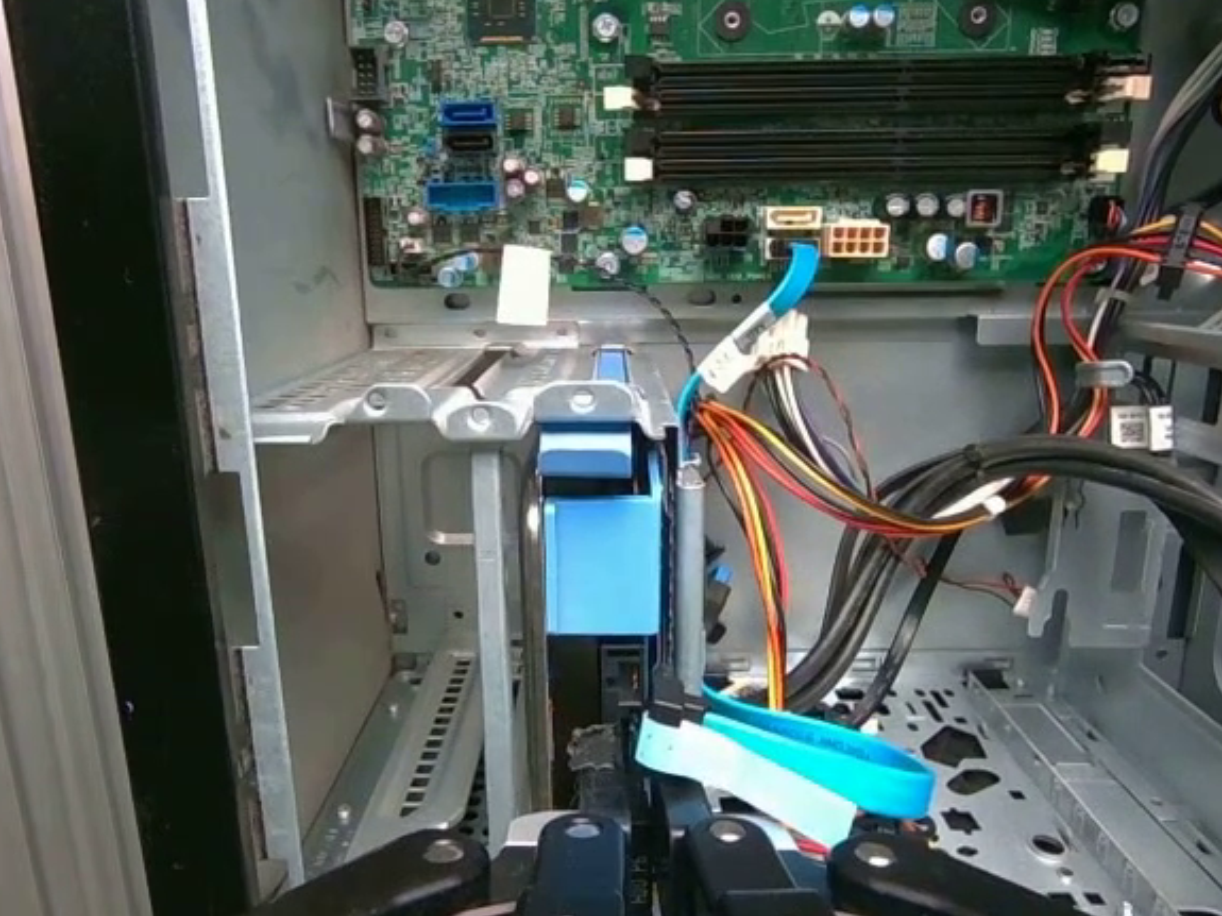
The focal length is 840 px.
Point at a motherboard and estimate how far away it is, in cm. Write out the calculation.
Location: (657, 109)
Opposite edges: (353, 111), (1129, 111)
Span in pixels = 1129 - 353 = 776 px
Physical span: about 23.8 cm
Distance = focal length * physical span / span in pixels = 840 * 23.8 / 776 = 25.8 cm
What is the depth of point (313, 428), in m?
0.152
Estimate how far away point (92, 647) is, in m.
0.338
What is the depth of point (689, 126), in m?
0.263
